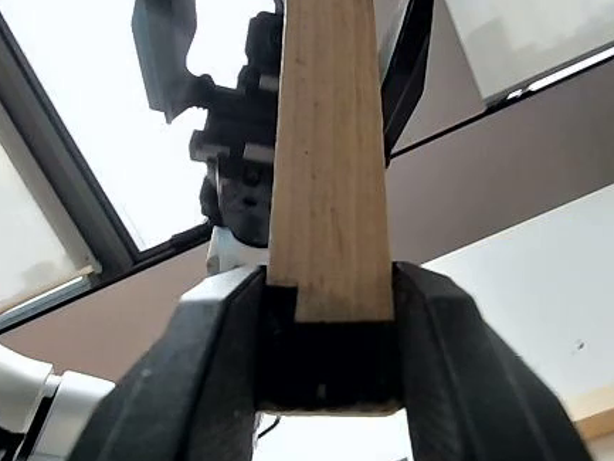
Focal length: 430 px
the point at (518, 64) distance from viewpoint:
149.9 centimeters
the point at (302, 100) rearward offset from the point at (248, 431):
3.7 centimeters
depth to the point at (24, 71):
160.0 centimeters
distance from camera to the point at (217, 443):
6.6 centimeters
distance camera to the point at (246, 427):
8.0 centimeters
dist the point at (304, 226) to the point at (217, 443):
5.1 centimeters
